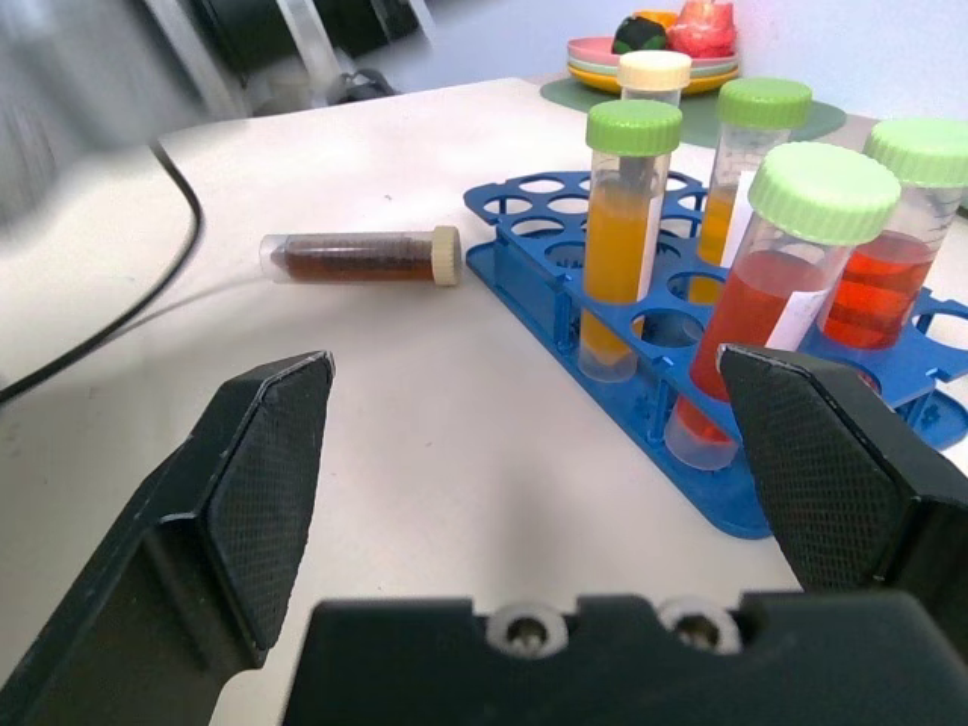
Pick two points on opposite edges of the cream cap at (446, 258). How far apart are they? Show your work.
Real size ~ 3.4 cm
Edges: (446, 226), (446, 285)
Size in the image = 285 - 226 = 59 px
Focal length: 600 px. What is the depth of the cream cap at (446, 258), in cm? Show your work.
Depth = focal length * real size / size in the image = 600 * 3.4 / 59 = 34.6 cm
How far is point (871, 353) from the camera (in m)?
0.215
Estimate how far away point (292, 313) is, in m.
0.325
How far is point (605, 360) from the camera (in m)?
0.259
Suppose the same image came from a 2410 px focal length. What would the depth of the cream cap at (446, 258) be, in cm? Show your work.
Depth = focal length * real size / size in the image = 2410 * 3.4 / 59 = 138.9 cm
